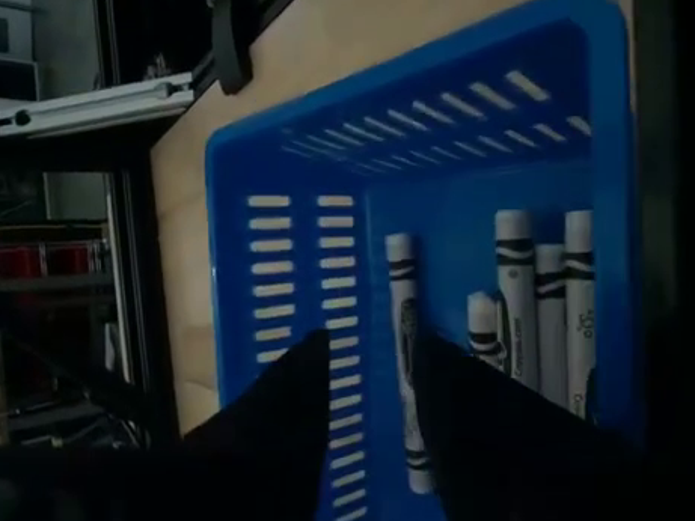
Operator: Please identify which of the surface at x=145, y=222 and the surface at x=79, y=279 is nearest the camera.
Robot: surface at x=145, y=222
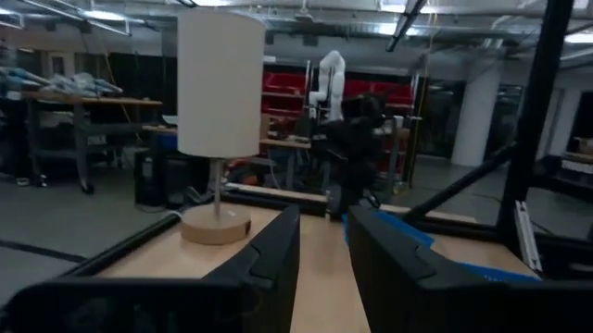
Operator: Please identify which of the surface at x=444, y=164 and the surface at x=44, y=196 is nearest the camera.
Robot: surface at x=44, y=196
